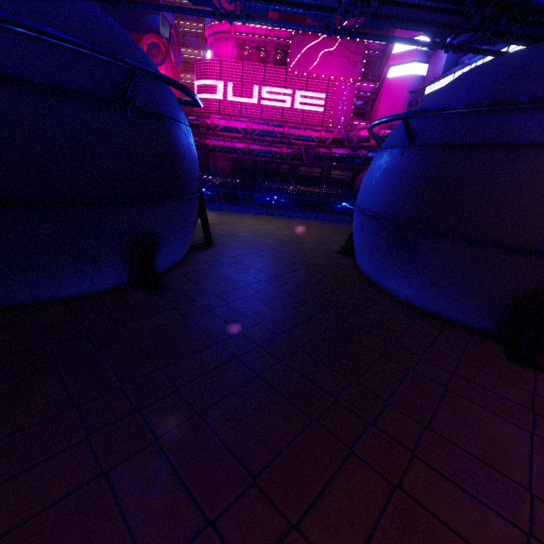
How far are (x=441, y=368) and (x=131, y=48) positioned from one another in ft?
25.2

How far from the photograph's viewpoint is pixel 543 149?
4.01m

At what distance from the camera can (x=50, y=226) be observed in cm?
398

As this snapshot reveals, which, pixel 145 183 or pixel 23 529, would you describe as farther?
pixel 145 183

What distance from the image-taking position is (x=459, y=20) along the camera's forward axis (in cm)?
1038

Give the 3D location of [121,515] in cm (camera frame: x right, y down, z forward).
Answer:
(-111, 179, 200)

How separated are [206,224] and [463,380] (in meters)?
7.04

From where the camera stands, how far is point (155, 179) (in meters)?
5.04

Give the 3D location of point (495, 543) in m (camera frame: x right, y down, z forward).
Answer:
(1.71, 2.07, 2.07)

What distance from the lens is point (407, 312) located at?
5.63 m

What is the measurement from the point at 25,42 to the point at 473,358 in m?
7.87

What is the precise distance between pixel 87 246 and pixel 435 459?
5.41 meters

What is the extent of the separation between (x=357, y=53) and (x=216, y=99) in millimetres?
19151

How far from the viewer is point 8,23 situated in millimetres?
3055

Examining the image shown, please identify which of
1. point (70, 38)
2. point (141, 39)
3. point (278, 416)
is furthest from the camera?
point (141, 39)

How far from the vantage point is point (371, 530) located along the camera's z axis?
2070 mm

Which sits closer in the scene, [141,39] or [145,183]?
[145,183]

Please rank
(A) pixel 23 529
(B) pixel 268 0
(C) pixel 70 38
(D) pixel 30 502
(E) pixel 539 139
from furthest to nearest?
1. (B) pixel 268 0
2. (E) pixel 539 139
3. (C) pixel 70 38
4. (D) pixel 30 502
5. (A) pixel 23 529

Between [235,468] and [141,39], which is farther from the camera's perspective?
[141,39]

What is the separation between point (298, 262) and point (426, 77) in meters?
36.6

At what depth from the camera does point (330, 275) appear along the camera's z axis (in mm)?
7207

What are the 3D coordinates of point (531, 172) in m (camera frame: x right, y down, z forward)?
(3.89, -1.50, 4.07)

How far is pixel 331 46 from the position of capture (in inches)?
1366
